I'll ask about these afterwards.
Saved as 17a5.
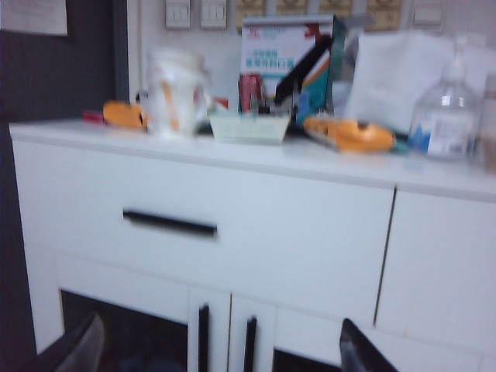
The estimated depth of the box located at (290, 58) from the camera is 87.8 cm.
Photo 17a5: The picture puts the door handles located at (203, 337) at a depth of 53.9 cm.
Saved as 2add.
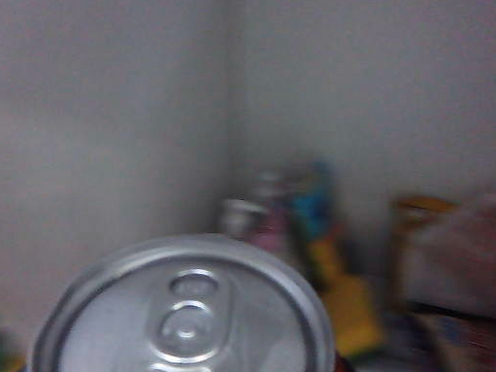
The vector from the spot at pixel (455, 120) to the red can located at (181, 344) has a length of 55.2 cm.
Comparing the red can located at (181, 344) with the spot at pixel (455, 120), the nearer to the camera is the red can located at (181, 344).
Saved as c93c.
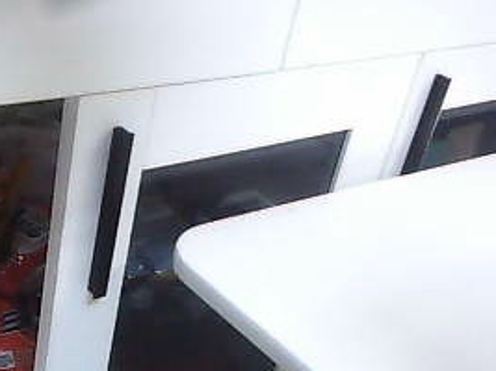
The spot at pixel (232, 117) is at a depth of 70.0 cm.
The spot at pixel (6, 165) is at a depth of 99.3 cm.
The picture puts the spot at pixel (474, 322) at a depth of 64.3 cm.
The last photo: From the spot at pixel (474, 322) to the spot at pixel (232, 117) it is 24.8 cm.
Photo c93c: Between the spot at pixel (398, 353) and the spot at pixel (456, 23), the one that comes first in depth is the spot at pixel (398, 353).
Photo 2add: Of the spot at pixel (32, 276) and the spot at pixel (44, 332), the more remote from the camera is the spot at pixel (32, 276).
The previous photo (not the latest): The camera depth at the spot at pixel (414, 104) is 56.0 cm.
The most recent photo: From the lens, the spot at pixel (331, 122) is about 79.7 cm away.
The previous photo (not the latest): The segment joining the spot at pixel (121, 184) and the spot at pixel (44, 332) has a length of 27.2 cm.
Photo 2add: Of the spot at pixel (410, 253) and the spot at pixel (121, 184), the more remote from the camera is the spot at pixel (410, 253).
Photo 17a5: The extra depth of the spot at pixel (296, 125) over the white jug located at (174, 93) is 14.1 cm.
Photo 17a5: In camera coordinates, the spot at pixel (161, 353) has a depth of 60.4 cm.
